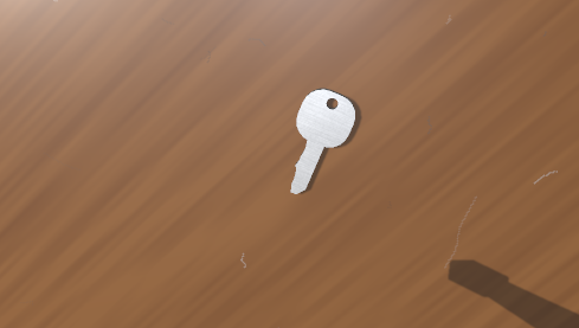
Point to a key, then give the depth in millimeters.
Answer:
(321, 130), 240 millimeters

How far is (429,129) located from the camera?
0.24 meters

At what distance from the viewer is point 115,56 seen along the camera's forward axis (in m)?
0.24

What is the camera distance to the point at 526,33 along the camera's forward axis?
0.23 meters

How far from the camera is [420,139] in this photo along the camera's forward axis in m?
0.24

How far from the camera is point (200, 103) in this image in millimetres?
246

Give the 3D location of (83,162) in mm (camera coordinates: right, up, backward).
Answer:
(-77, 1, -256)

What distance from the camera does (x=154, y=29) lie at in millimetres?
241

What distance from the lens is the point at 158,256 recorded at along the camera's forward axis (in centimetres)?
26.2

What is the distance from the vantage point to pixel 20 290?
27.2 cm
